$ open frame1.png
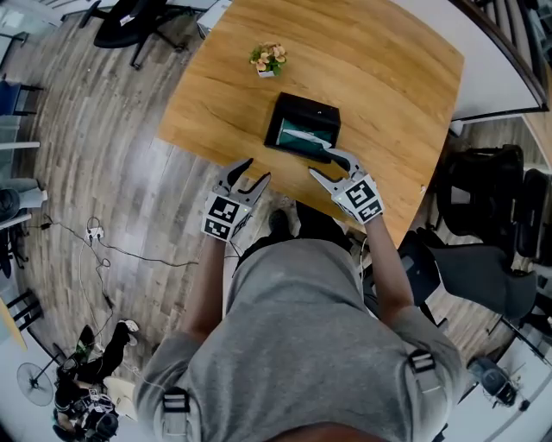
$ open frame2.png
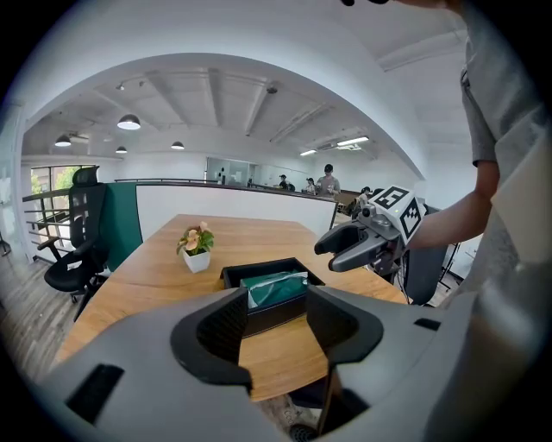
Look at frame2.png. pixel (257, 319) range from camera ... 7.9 inches.
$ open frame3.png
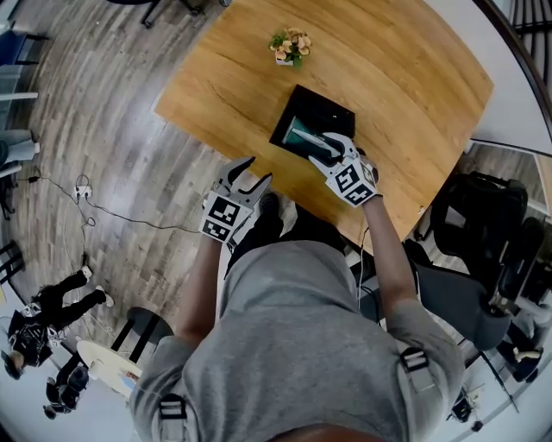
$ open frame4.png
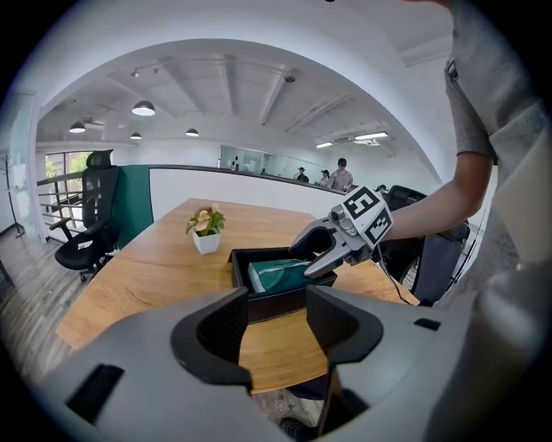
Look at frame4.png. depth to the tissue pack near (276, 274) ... 9.5 inches.
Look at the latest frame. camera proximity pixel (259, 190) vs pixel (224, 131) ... Pixel (259, 190).
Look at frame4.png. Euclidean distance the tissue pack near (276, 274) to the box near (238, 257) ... 3.7 inches.
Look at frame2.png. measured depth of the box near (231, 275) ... 11.0 inches.
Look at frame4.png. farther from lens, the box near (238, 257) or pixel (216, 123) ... Pixel (216, 123).
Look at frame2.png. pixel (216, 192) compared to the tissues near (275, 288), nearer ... The tissues near (275, 288).
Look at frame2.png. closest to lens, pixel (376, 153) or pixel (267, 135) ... Pixel (376, 153).
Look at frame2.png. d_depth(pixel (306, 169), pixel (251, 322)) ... 225.3 inches.
